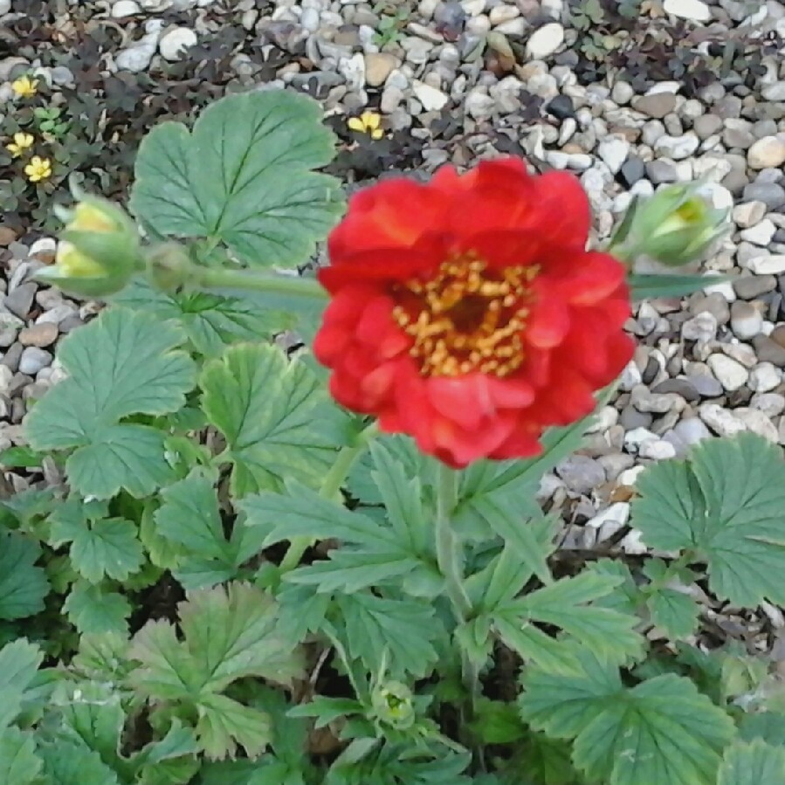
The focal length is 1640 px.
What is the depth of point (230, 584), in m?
0.337
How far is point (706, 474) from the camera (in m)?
0.351
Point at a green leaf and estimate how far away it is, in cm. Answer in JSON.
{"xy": [242, 177], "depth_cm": 36.2}
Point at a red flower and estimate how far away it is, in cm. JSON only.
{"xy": [471, 310], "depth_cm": 24.5}
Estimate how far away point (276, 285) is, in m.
0.243
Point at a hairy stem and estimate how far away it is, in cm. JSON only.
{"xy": [453, 571], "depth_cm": 29.3}
